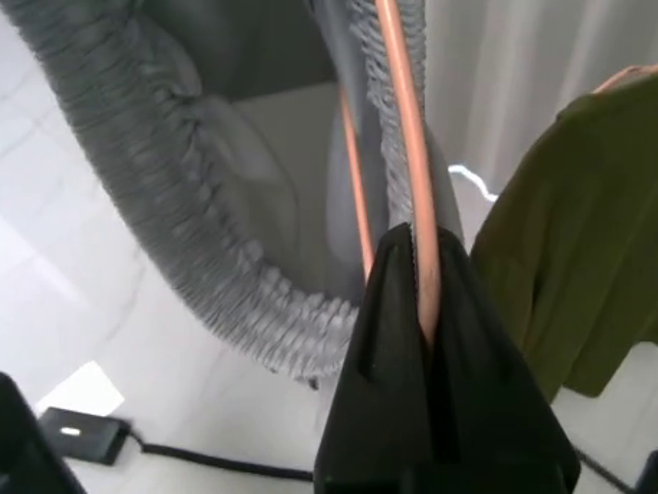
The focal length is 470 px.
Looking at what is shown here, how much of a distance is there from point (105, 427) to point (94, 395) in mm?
116

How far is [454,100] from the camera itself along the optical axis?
4.473 feet

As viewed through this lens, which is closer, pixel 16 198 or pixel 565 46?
pixel 565 46

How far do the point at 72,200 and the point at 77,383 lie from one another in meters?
0.69

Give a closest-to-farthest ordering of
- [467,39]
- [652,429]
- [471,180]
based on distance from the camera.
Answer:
[652,429], [467,39], [471,180]

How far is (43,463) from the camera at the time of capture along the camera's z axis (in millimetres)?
436

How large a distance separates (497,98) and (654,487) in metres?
1.01

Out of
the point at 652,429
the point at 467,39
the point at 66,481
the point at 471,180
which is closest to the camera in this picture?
the point at 66,481

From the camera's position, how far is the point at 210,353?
4.097 feet

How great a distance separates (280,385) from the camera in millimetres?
1177

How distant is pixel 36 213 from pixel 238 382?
0.95 metres

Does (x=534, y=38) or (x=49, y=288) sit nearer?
(x=534, y=38)

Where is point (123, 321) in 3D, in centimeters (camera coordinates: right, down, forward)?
(-55.7, 20.4, 132.4)

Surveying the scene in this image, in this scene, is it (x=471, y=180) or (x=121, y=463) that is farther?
(x=471, y=180)

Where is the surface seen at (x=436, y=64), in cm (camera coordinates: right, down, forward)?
(30.6, -51.4, 127.1)

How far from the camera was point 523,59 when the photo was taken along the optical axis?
3.624 feet

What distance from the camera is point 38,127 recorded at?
192.4 cm

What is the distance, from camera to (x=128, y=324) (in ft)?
4.33

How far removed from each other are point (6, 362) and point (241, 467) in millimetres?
699

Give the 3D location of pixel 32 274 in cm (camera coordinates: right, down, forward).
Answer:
(-86.9, 8.1, 144.9)

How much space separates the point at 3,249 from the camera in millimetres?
1519

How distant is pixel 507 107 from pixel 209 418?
111.9 centimetres

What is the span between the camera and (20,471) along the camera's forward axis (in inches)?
16.92
